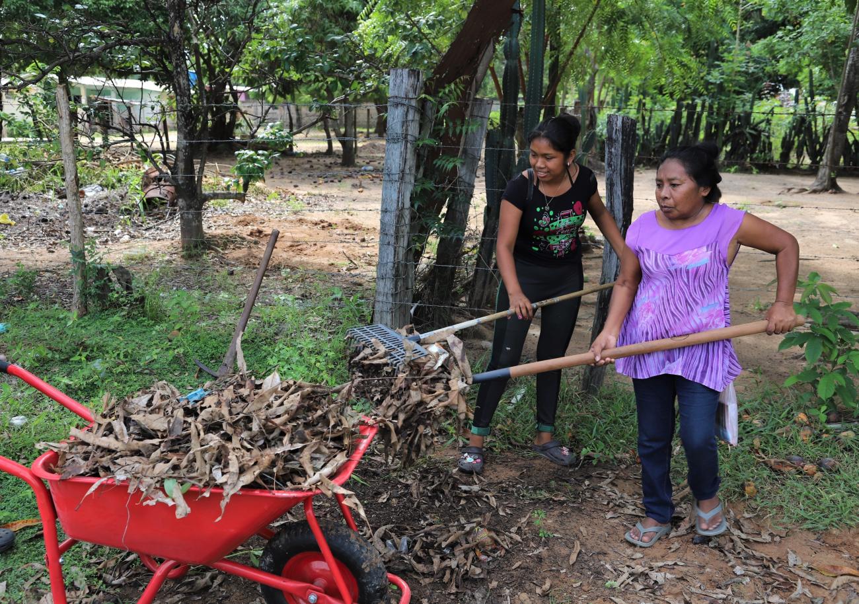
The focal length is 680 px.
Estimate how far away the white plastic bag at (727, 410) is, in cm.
294.5
